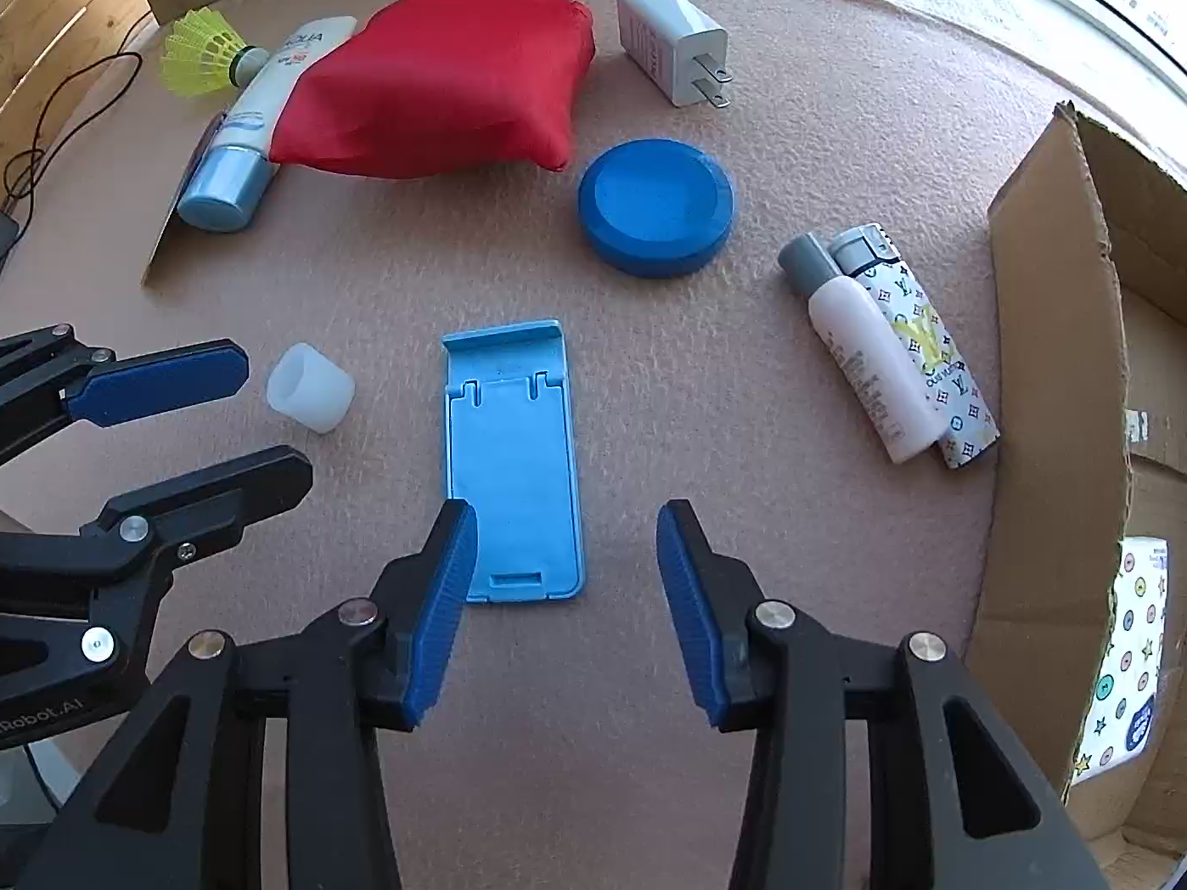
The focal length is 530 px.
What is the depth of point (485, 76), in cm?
13.6
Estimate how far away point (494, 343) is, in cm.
15.4
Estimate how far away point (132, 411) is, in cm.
11.3
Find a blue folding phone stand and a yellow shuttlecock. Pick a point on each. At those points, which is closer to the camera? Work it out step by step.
Blue folding phone stand: at (508, 393), depth ~ 14.9 cm
Yellow shuttlecock: at (205, 56), depth ~ 20.9 cm
Comparison: 14.9 < 20.9
Closer to the camera: blue folding phone stand
